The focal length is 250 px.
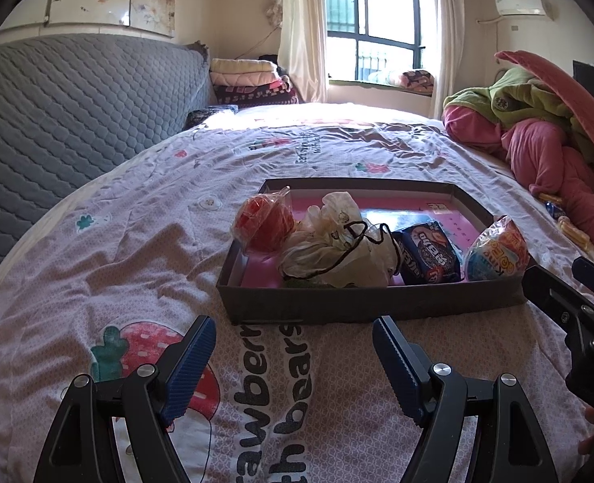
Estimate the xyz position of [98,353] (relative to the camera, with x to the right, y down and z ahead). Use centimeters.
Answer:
(-15.8, 8.6, 13.6)

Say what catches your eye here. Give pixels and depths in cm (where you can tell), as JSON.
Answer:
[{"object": "grey quilted headboard", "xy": [70, 117]}, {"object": "shallow dark cardboard box", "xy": [341, 303], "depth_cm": 16.7}, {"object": "cream drawstring pouch", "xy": [341, 250], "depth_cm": 16.6}, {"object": "colourful snack bag", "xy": [497, 250], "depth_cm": 15.9}, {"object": "blue cookie packet", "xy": [428, 254], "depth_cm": 18.1}, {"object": "red wrapped ball", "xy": [266, 224], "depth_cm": 18.2}]

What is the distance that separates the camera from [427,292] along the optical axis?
0.16 metres

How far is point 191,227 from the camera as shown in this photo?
28.7 centimetres

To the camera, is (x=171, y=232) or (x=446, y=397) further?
(x=171, y=232)

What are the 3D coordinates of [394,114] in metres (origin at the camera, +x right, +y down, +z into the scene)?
(0.513, -0.676, 1.128)

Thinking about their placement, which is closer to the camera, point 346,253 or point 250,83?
point 346,253

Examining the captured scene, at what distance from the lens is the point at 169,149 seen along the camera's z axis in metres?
0.60

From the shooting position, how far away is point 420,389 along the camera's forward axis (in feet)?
0.20

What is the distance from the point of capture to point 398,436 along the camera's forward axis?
10.5cm

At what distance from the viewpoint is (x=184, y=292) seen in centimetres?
21.1

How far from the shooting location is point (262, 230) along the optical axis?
0.599ft

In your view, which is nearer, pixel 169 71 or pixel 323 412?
pixel 323 412

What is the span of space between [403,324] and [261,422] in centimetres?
12.4

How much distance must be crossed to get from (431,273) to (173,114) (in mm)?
1242

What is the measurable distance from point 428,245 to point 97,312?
29.2cm

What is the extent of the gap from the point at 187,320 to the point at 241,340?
0.05 m

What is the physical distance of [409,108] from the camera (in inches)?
96.05
